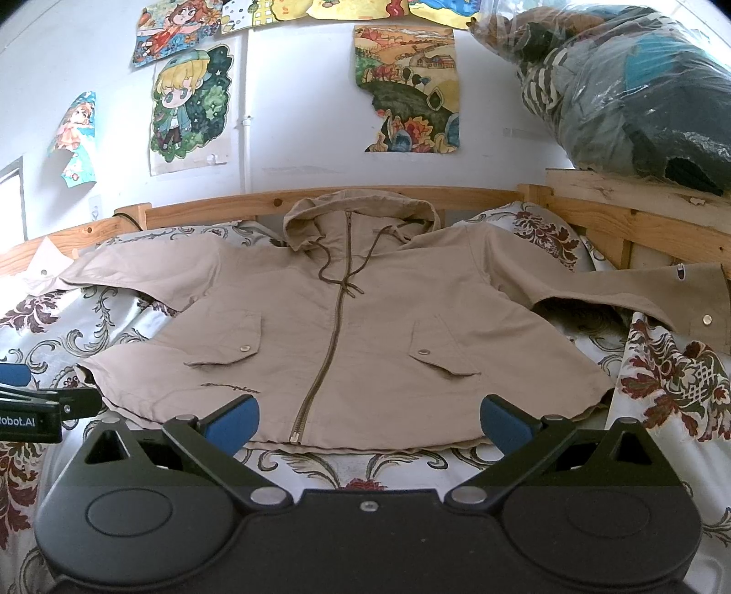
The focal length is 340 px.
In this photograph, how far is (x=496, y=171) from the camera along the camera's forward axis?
813 mm

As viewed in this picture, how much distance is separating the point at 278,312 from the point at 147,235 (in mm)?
457

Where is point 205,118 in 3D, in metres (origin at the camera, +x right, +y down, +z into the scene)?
(-0.452, -0.540, 0.739)

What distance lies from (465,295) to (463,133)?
1.781 ft

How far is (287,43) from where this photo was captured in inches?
26.55

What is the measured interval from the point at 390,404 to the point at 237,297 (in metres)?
0.277

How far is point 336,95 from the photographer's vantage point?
2.424ft

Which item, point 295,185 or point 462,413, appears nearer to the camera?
point 462,413

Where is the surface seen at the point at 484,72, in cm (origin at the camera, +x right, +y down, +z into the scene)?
(31.0, -65.7, 71.1)

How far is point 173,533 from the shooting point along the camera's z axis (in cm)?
4.0

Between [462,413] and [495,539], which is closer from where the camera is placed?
[495,539]

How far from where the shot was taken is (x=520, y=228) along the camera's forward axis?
61.5 cm

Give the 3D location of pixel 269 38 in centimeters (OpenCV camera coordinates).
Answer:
(-27.2, -74.9, 66.5)

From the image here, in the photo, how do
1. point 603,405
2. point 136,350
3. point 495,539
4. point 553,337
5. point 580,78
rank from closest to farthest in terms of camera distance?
point 495,539, point 603,405, point 136,350, point 553,337, point 580,78

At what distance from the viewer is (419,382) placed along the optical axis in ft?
1.069

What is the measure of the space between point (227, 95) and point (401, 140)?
0.494 metres

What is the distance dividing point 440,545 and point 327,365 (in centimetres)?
30.8

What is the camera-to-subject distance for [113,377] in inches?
9.63

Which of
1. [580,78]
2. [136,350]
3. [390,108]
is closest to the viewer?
[136,350]

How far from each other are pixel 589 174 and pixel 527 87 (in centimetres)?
23.8

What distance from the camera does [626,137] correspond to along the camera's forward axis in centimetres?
36.8

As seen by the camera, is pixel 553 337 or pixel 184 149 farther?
pixel 184 149

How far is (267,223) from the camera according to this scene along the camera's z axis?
31.39 inches
